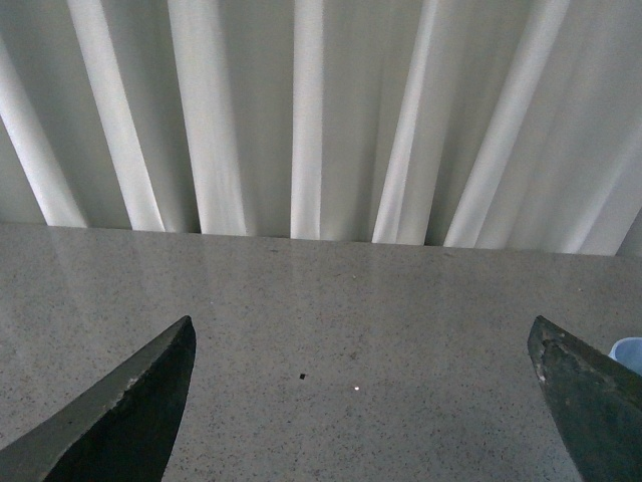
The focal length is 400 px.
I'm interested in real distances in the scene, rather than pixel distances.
Q: distance between the point at (541,97) and the point at (319,134)? Tell me briefly.
Looks like 29.4 cm.
Q: distance between the point at (591,102) and the point at (200,459)? Tell me briefly.
Looks like 62.8 cm.
Q: distance between the point at (173,140) and the point at (381,261)? Tell me briefly.
Looks like 37.2 cm.
What's the distance from my viewpoint to the point at (591,102)? Tell me briefly.
Its depth is about 52.8 cm.
How far from the camera would you say the point at (541,97) is? Tell me briefly.
51.8 cm or so.
The point at (200,459) — depth? Tell me briefly.
About 35.2 cm from the camera.
